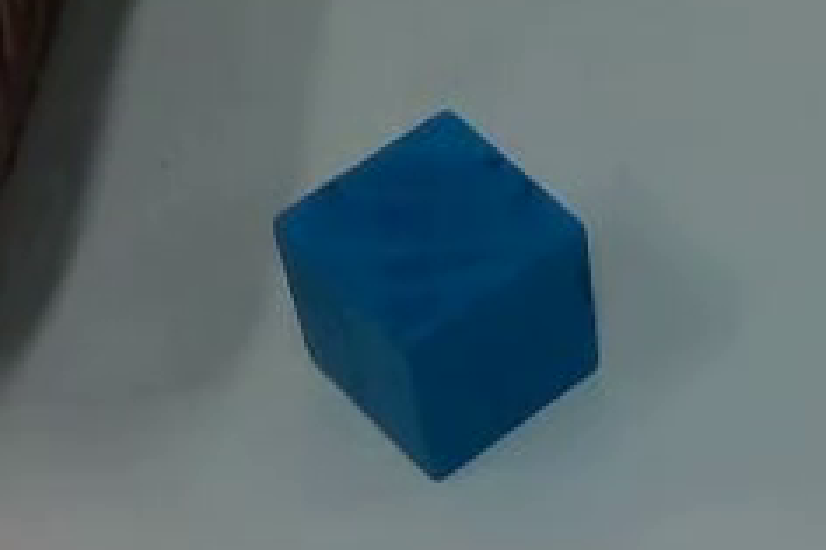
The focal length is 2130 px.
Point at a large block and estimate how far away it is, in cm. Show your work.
Position in the image: (435, 289)
Edges: (357, 165), (536, 412)
Size in pixels = √((536 − 357)² + (412 − 165)²) = 305 px
Actual size ≈ 6.7 cm
Distance = focal length × actual size / size in pixels = 2130 × 6.7 / 305 = 46.8 cm
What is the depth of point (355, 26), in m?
0.561
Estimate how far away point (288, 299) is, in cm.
50.2
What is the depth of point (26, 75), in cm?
47.7
